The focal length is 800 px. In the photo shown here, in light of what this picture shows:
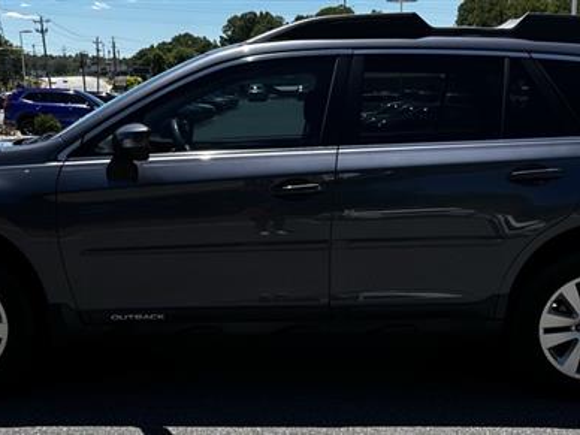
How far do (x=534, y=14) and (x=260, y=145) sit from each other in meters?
1.55

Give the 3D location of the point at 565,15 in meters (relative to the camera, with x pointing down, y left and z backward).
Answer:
(-1.01, -1.38, -4.01)

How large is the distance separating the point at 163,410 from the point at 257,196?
1105mm

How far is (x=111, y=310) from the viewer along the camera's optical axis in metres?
3.67

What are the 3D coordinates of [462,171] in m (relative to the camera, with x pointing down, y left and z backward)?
(-0.21, -0.78, -3.61)

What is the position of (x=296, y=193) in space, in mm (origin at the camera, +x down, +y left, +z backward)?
(-107, -30, -3545)

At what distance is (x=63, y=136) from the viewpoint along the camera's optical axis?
12.1 feet

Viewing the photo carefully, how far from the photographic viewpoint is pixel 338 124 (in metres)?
3.67

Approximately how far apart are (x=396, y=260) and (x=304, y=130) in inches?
28.8

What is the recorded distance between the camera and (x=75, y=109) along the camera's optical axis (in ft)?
82.2

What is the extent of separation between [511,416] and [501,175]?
1.11 metres

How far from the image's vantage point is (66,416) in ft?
12.0

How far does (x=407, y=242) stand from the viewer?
142 inches

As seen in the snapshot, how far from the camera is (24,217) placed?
140 inches

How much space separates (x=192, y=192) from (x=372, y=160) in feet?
2.71

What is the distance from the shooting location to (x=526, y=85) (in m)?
3.79

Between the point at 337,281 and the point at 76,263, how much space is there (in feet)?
3.89

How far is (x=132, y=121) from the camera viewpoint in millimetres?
3669
